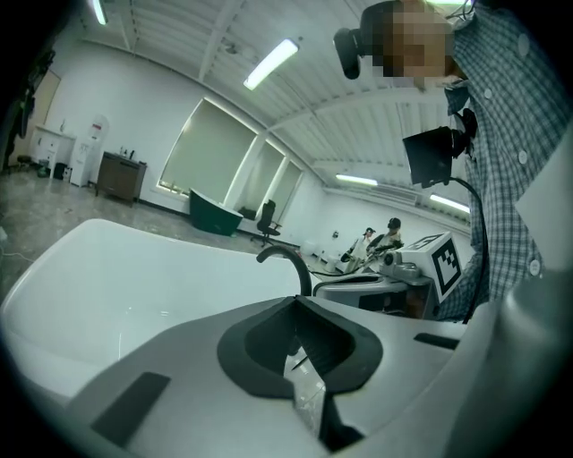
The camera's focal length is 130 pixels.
Estimate the real-world distance between the pipe @ <303, 272> and pixel <335, 148>.

~351 centimeters

I need to know if pixel <244, 237> is closer than 450 centimeters to the camera. (yes/no)

yes

Between pixel <238, 210> and the pipe @ <303, 272>, which is at greater depth?

pixel <238, 210>

